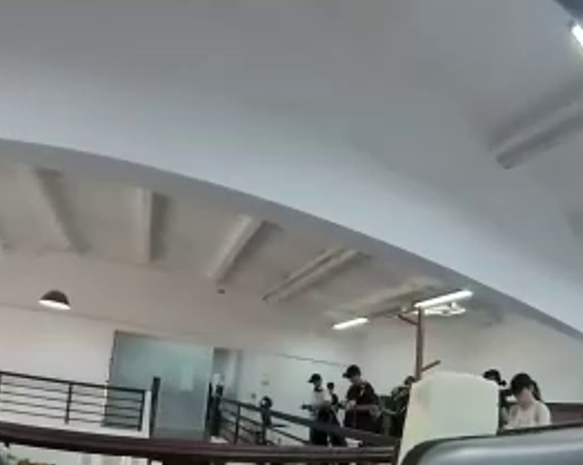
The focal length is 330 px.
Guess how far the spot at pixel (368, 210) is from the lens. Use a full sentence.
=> The estimated depth of the spot at pixel (368, 210) from the camera is 190.9 cm.
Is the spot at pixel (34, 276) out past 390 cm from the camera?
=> yes
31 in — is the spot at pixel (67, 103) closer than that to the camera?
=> no
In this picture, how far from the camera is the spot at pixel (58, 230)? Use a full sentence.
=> Along the camera's viewing axis, the spot at pixel (58, 230) is 514.0 cm out.
